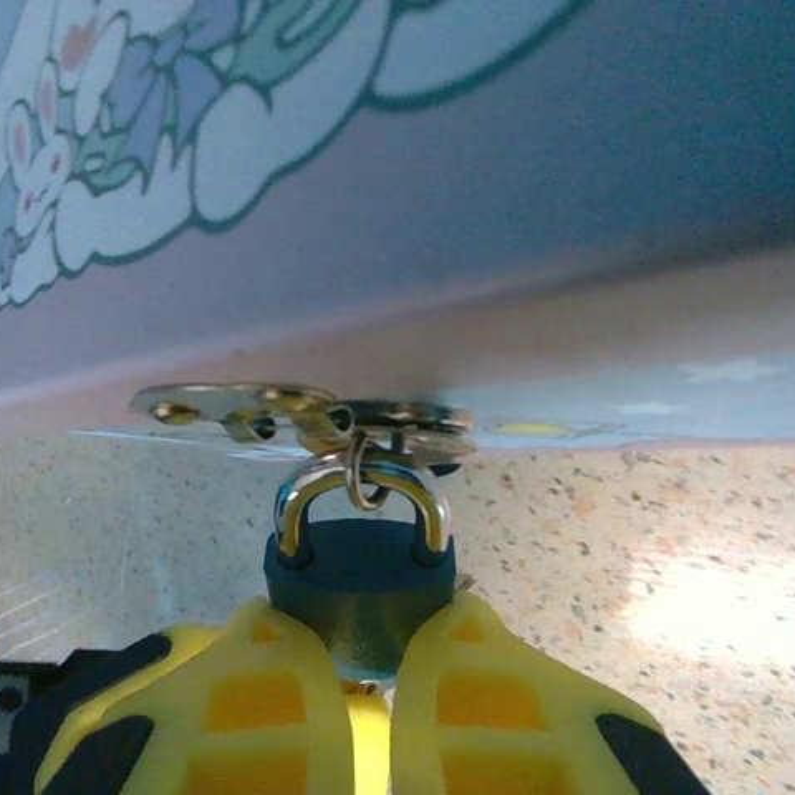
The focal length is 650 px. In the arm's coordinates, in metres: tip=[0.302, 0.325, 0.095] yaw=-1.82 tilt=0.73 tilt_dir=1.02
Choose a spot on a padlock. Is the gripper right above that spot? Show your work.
Padlock: pixel (360, 573)
Going straight down, the gripper lands at: (596, 479)
Offset right in the picture ~ 0.000 m
Offset up in the picture ~ 0.012 m (measured parallel to the ground, though from here the point appears below the landing spot)
Picture right, in the arm's axes = (cos(yaw), sin(yaw)) = (cos(-1.82), sin(-1.82)) = (-0.247, -0.969)
Picture up, in the arm's axes = (-sin(yaw), cos(yaw)) = (0.969, -0.247)
Move = offset right * picture right + offset up * picture up = 0.000 * (-0.247, -0.969) + 0.012 * (0.969, -0.247) = (0.012, -0.003) m
Goal = tip + move = (0.302, 0.325) + (0.012, -0.003) = (0.314, 0.322) m
Length of the move = sqrt(0.012**2 + (-0.003)**2) = 0.012 m
Lined up (within 0.02 m)? 0.012 < 0.02, so yes
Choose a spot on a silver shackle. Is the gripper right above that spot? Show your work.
Silver shackle: pixel (325, 472)
Going straight down, the gripper lands at: (596, 479)
Offset right in the picture ~ -0.005 m
Offset up in the picture ~ 0.025 m
Picture right, in the arm's axes = (cos(yaw), sin(yaw)) = (cos(-1.82), sin(-1.82)) = (-0.247, -0.969)
Picture up, in the arm's axes = (-sin(yaw), cos(yaw)) = (0.969, -0.247)
Move = offset right * picture right + offset up * picture up = -0.005 * (-0.247, -0.969) + 0.025 * (0.969, -0.247) = (0.025, -0.001) m
Goal = tip + move = (0.302, 0.325) + (0.025, -0.001) = (0.327, 0.324) m
Length of the move = sqrt(0.025**2 + (-0.001)**2) = 0.025 m
Lined up (within 0.02 m)? 0.025 >= 0.02, so no
